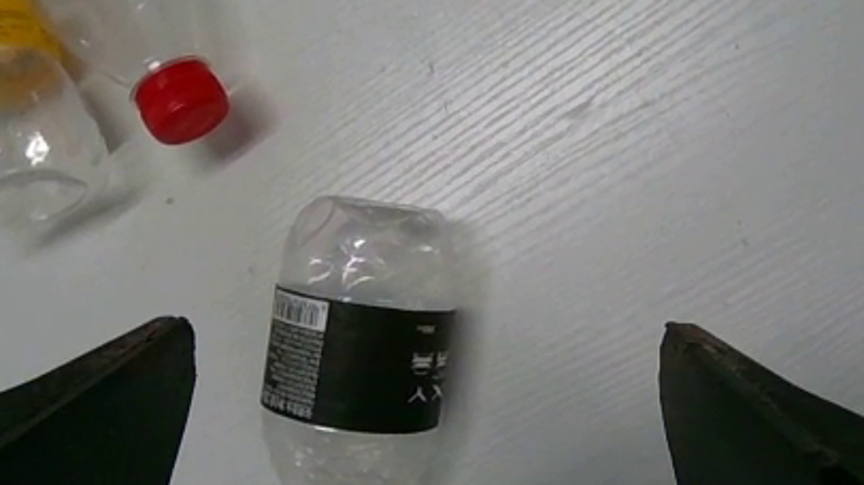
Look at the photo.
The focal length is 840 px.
In cm, what is the displacement from the camera's optical center to the black-label bottle? Use the axes x right, y down, z forward.
(-2.9, 4.0, 27.4)
